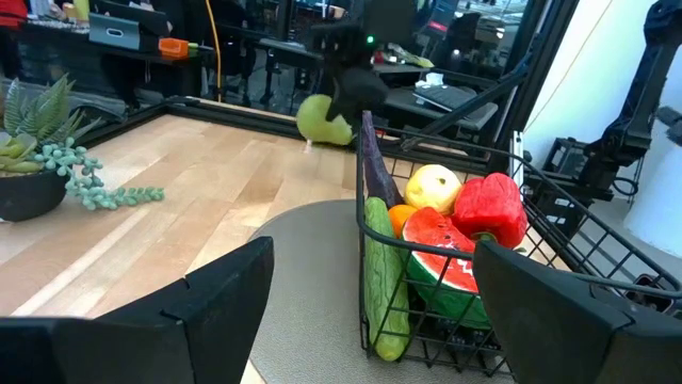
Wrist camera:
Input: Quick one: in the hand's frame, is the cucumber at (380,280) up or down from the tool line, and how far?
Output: 11.9cm down.
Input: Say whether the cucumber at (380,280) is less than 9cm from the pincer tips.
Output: No.
